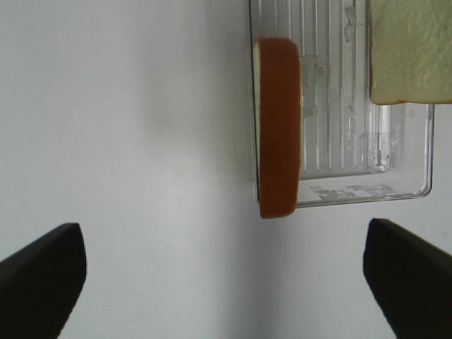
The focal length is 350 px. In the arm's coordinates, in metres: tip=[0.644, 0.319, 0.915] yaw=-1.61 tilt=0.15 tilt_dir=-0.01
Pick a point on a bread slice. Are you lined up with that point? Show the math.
Bread slice: at (412, 30)
Going straight down, the gripper lands at: (221, 145)
Offset right in the image ≈ 0.118 m
Offset up in the image ≈ 0.089 m
Image right, in the arm's axes = (cos(yaw), sin(yaw)) = (cos(-1.61), sin(-1.61)) = (-0.039, -0.999)
Image up, in the arm's axes = (-sin(yaw), cos(yaw)) = (0.999, -0.039)
Move = offset right · image right + offset up · image up = 0.118 · (-0.039, -0.999) + 0.089 · (0.999, -0.039) = (0.084, -0.121) m
Goal = tip + move = (0.644, 0.319) + (0.084, -0.121) = (0.728, 0.198) m
Length of the move = √(0.084² + (-0.121)²) = 0.147 m
Lined up (within 0.02 m)? 0.147 ≥ 0.02, so no
